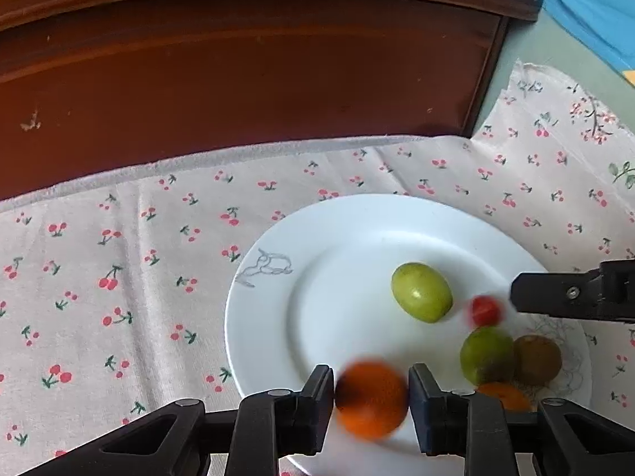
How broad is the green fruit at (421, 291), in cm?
3.7 cm
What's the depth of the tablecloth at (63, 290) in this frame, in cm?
19.7 cm
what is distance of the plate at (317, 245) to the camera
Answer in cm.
24.8 cm
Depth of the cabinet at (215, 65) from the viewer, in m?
0.237 m
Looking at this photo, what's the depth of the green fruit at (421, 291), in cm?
22.1 cm
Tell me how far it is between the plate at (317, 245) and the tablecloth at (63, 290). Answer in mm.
158 mm
